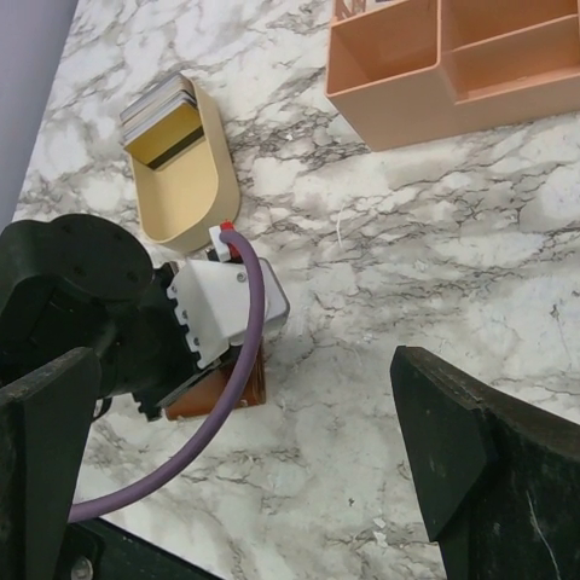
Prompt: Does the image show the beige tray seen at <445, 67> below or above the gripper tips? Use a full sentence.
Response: The beige tray seen at <445, 67> appears above the gripper tips in the image.

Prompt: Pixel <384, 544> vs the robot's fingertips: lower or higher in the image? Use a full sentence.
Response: Pixel <384, 544> is lower in the image.

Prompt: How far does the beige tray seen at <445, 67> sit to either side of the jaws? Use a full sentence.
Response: To be in line with the beige tray seen at <445, 67>, the fingertips should slide 12.6 centimetres right.

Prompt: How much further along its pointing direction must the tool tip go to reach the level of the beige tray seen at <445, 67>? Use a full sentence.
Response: In the gripper's forward direction, the gap from the tips to the beige tray seen at <445, 67> measures 25.3 centimetres.

